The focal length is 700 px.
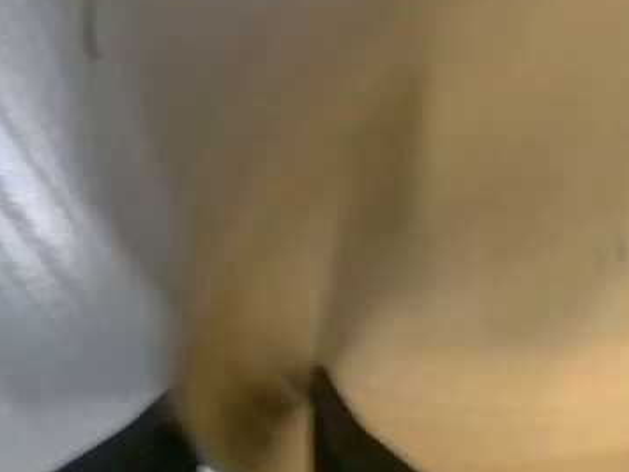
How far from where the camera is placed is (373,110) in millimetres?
101

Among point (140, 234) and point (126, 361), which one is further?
point (126, 361)

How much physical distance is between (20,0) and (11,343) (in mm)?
69

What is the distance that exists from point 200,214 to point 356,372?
0.05 m

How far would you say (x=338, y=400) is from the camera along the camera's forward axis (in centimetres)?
11.6

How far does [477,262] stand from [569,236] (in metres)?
0.02

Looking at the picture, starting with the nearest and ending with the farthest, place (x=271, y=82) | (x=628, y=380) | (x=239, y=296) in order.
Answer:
(x=271, y=82)
(x=239, y=296)
(x=628, y=380)

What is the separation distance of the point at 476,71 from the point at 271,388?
0.07 meters

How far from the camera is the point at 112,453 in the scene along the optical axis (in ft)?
0.30

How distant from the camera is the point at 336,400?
0.387 feet

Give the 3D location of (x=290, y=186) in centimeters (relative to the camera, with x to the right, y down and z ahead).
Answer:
(-0.4, -0.7, 10.9)

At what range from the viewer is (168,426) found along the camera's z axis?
0.10 metres

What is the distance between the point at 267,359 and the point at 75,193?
48 millimetres

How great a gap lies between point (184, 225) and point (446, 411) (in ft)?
0.25

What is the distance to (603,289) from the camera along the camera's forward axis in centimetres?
13.5

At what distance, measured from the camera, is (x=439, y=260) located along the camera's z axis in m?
0.12

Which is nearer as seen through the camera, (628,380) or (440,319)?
(440,319)

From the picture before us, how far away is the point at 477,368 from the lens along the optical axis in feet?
0.48

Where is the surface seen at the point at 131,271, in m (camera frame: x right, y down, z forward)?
(-0.032, 0.006, 0.122)

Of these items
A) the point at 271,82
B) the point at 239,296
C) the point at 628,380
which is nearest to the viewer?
the point at 271,82

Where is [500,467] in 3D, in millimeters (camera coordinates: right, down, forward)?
(46, 57, 168)

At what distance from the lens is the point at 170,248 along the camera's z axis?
4.70 inches

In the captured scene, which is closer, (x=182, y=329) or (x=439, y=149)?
(x=439, y=149)
